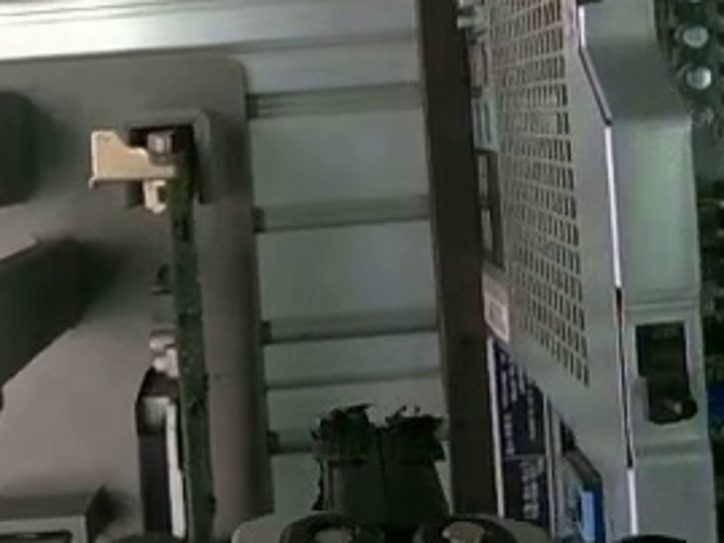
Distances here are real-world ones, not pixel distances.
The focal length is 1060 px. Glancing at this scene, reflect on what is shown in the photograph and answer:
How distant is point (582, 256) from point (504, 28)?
8.8 cm

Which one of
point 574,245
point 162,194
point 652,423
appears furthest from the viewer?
point 162,194

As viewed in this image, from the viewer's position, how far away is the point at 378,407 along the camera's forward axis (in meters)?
0.383

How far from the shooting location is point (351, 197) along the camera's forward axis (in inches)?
14.61

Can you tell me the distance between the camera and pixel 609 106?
8.15 inches

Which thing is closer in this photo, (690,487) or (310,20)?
(690,487)

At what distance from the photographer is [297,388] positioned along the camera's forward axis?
14.99 inches

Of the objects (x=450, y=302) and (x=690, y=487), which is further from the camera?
(x=450, y=302)

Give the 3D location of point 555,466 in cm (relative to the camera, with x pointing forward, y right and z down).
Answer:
(37.2, 6.5, 6.5)

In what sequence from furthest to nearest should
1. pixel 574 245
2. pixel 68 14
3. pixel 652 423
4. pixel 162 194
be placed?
1. pixel 68 14
2. pixel 162 194
3. pixel 574 245
4. pixel 652 423

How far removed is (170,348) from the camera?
0.294m

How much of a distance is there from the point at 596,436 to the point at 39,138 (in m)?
0.217

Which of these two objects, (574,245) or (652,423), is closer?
(652,423)

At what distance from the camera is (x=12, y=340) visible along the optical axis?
263mm

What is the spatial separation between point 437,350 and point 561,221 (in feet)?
0.460

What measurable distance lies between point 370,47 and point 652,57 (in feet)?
0.533

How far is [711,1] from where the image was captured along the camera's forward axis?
0.349 m

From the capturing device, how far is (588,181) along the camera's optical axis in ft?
0.727

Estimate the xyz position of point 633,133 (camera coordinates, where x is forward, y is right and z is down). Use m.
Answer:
(0.205, 0.052, -0.027)

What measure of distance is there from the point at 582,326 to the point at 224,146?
166mm

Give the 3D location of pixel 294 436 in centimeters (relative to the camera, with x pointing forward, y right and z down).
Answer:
(38.3, -2.4, 5.8)

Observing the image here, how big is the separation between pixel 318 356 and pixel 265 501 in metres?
0.055

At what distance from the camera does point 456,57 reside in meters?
0.351
